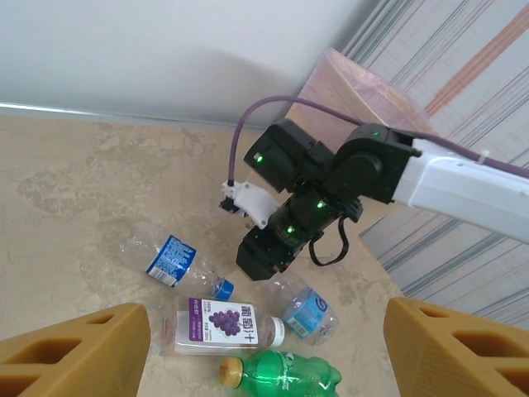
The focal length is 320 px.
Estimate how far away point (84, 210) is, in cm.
44.2
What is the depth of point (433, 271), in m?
0.757
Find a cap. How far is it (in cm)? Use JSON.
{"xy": [230, 372], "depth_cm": 35.9}
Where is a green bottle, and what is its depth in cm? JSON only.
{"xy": [273, 374], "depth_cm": 37.1}
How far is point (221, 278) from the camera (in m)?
0.449
